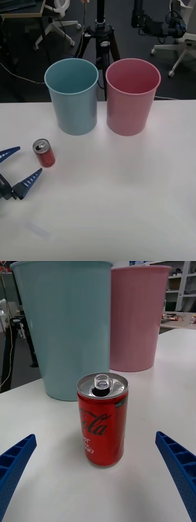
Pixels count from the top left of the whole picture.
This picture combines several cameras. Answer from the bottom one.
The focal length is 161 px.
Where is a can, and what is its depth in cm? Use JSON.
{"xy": [102, 419], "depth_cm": 15.3}
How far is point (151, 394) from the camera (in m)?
0.33
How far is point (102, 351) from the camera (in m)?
0.29
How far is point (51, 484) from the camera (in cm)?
17.8
